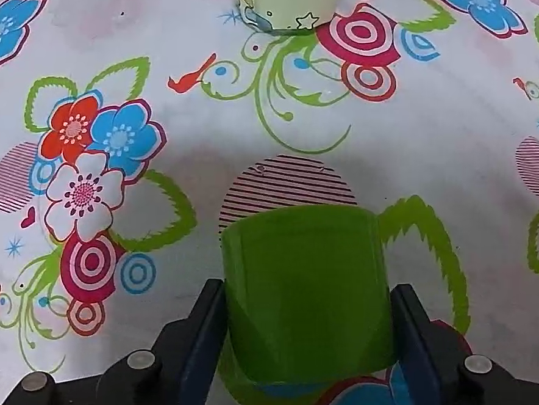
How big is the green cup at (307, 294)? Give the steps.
Real span ≈ 4.5 cm
Edges: (227, 302), (387, 287)
Apparent span = √((387 - 227)² + (302 - 287)²) = 161 px
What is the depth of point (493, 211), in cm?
16.5
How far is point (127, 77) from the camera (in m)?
0.174
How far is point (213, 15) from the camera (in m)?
0.199
